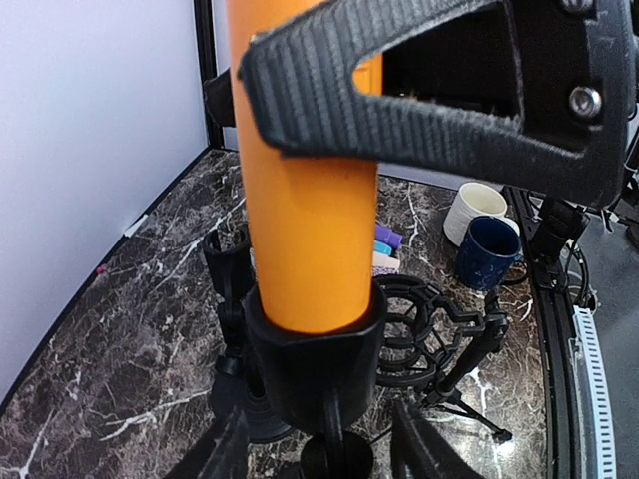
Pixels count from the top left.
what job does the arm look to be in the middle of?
putting an orange cylinder into or taking it out of a black holder
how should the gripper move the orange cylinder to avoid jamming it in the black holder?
keep it lined up with the holder, move straight along its axis
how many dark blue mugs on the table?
one
Give the depth of pixel x=518, y=424 relative to the camera. Answer in inches.
about 13.1 inches
